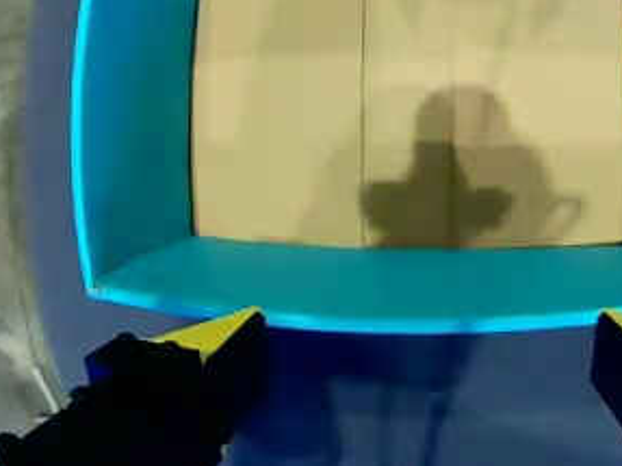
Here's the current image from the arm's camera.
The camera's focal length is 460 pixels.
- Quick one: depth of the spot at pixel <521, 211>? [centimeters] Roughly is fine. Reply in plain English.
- Along the camera's viewing axis, the spot at pixel <521, 211> is 31 cm out.
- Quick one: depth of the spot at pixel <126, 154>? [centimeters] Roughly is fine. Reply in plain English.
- Along the camera's viewing axis, the spot at pixel <126, 154> is 29 cm out.
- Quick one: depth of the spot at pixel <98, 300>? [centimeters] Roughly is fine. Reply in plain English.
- Along the camera's viewing axis, the spot at pixel <98, 300> is 44 cm out.
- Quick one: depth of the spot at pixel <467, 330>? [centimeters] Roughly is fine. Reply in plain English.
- Along the camera's viewing axis, the spot at pixel <467, 330> is 21 cm out.
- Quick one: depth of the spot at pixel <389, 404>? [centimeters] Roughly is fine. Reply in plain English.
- Along the camera's viewing axis, the spot at pixel <389, 404> is 38 cm out.
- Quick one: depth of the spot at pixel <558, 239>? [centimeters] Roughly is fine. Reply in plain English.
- Along the camera's viewing axis, the spot at pixel <558, 239> is 31 cm out.
